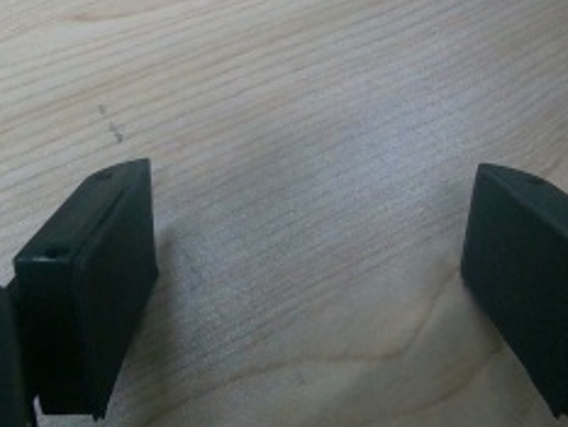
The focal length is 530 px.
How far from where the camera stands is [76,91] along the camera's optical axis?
12.5cm

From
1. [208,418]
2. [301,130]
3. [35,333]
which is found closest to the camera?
[35,333]

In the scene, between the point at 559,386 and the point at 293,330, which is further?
the point at 293,330

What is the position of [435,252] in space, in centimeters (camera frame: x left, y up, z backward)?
(-3.1, -0.8, -11.2)

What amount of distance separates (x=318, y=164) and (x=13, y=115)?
0.073 meters

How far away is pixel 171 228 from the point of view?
4.41 inches

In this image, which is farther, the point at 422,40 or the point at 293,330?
the point at 422,40

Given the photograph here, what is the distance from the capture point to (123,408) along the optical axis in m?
0.097

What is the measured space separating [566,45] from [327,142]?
0.072 meters

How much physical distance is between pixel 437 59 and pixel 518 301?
7.4cm

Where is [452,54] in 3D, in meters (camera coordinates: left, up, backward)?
(-0.043, 0.041, -0.135)

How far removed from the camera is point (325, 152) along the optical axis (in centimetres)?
12.1

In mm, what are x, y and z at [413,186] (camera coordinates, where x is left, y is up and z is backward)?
(-29, 6, -119)

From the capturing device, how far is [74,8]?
13.6 cm

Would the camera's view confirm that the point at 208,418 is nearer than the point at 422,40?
Yes

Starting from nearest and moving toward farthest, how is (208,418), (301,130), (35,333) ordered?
(35,333), (208,418), (301,130)

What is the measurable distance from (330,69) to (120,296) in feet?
0.265

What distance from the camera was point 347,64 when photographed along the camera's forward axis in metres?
0.133

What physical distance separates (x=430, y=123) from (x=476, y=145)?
12mm

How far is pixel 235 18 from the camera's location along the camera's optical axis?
138 millimetres

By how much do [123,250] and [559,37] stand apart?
4.96 inches

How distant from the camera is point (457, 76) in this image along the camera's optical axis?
132mm

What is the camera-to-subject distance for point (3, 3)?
0.136 meters
